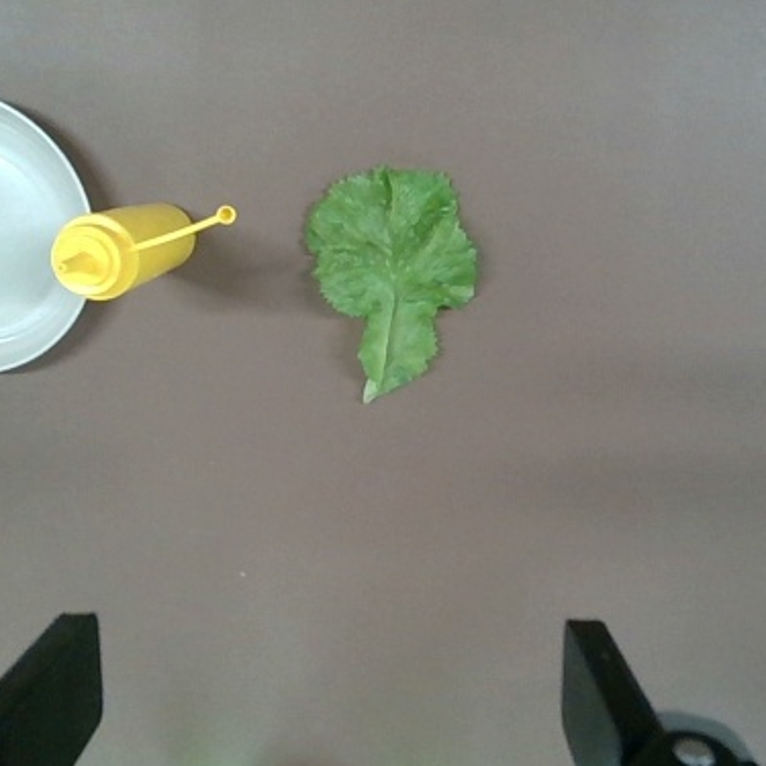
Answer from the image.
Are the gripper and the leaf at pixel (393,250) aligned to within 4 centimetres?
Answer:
no
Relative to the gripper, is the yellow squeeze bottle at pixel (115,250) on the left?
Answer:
yes
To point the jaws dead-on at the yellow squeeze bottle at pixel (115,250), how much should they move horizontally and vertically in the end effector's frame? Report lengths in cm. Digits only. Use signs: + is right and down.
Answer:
(-13.4, -8.3)
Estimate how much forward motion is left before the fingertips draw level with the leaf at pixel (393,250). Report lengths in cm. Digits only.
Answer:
40.4
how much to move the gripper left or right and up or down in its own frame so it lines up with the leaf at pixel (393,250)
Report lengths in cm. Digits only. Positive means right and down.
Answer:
(1.6, -8.4)
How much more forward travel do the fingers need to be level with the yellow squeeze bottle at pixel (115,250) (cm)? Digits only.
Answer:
27.0
